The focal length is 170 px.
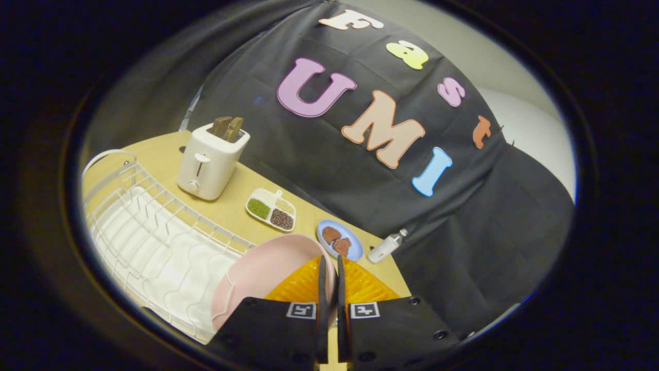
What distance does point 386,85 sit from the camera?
594mm

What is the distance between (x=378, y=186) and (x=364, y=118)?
1.203 feet

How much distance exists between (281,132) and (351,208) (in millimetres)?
525

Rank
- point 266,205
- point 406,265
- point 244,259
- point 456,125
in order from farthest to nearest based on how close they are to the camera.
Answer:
point 406,265
point 456,125
point 266,205
point 244,259

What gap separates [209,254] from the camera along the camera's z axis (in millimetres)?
239

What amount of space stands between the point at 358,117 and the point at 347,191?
1.295 ft

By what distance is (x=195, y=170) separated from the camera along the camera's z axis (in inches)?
11.04

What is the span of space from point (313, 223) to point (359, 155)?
15.33 inches

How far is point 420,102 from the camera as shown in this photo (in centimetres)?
63.5

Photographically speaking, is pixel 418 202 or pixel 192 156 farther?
pixel 418 202

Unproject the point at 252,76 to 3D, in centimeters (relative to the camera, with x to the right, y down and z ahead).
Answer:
(-35.1, -57.5, 49.3)

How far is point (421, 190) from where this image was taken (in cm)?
81.7

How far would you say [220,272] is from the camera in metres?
0.226

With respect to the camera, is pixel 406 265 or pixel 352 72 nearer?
pixel 352 72

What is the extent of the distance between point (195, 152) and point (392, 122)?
74.9 cm

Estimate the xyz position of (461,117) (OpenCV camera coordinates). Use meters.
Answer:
(0.745, -0.500, 0.668)

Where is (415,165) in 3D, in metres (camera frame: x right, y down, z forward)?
(0.415, -0.156, 0.765)

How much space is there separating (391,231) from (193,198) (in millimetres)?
922

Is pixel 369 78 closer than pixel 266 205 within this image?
No

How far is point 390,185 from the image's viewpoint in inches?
31.33

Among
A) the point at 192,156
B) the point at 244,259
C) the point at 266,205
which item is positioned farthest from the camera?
the point at 266,205

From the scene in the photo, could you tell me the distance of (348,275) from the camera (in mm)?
104

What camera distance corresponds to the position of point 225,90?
19.55 inches
